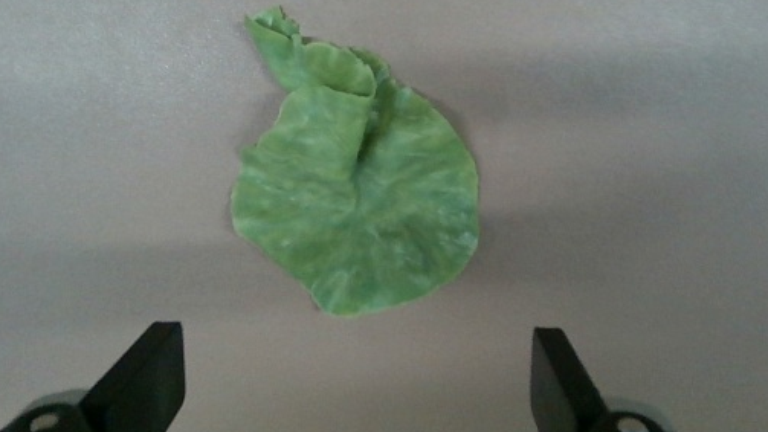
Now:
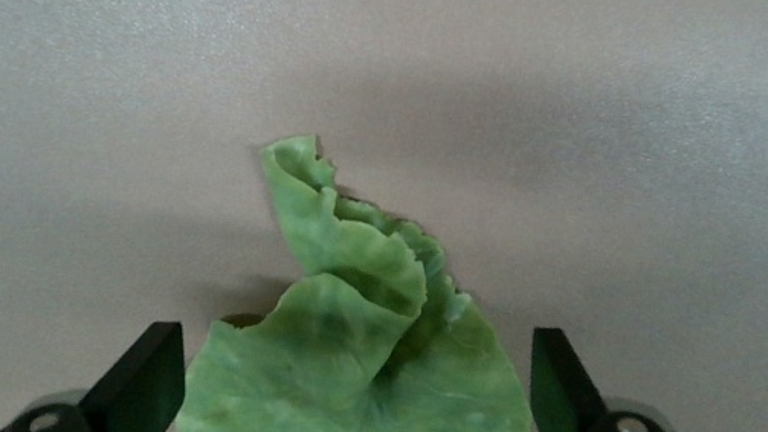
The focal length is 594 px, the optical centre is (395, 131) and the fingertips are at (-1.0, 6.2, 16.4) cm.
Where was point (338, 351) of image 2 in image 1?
[327, 137]
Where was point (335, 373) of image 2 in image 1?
[329, 153]
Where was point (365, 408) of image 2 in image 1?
[358, 181]
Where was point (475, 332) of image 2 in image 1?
[419, 109]
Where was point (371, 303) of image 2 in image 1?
[340, 94]
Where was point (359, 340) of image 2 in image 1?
[339, 125]
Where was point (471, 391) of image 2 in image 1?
[425, 149]
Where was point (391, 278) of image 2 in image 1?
[351, 80]
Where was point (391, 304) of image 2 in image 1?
[354, 93]
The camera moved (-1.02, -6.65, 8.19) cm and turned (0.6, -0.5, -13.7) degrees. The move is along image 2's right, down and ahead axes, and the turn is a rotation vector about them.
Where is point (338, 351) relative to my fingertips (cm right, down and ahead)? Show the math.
Same point in image 1: (327, 137)
Lens distortion: small
Corrected for the turn = (327, 137) rotated by (-0.6, 0.5, 13.7) degrees = (332, 128)
Shift in y = 128 - 351 = -223 px
Pixels from centre = 128 - 131 = -3 px
Depth = (focal length · move down - pixels from centre · move ahead) / shift = (594 · (-6.65) - (-3) · 8.19) / (-223) = (-3950.1 - (-24.57)) / (-223) = -3925.53 / (-223) = 17.6 cm
Right of the camera = (x - centre x) · depth / focal length = (338 - 395) · 17.6 / 594 = -1.7 cm
Down from the camera = (y - centre y) · depth / focal length = (351 - 131) · 17.6 / 594 = 6.5 cm
Offset = (right, down, depth) - fingertips = (-1.7, 6.5, 17.6) - (-1.0, 6.2, 16.4) = (-0.7, 0.3, 1.2) cm
Would the fingertips close on that exact spot? maybe
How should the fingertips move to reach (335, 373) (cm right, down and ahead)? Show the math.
Same point in image 1: (329, 153)
Lens distortion: small
Corrected for the turn = (329, 153) rotated by (-0.6, 0.5, 13.7) degrees = (330, 144)
Shift in y = 144 - 373 = -229 px
Pixels from centre = 144 - 131 = 13 px
Depth = (focal length · move down - pixels from centre · move ahead) / shift = (594 · (-6.65) - 13 · 8.19) / (-229) = (-3950.1 - 106.47) / (-229) = -4056.57 / (-229) = 17.7 cm
Right of the camera = (x - centre x) · depth / focal length = (335 - 395) · 17.7 / 594 = -1.8 cm
Down from the camera = (y - centre y) · depth / focal length = (373 - 131) · 17.7 / 594 = 7.2 cm
Offset = (right, down, depth) - fingertips = (-1.8, 7.2, 17.7) - (-1.0, 6.2, 16.4) = (-0.8, 1.0, 1.3) cm
Would the fingertips close on that exact spot? maybe
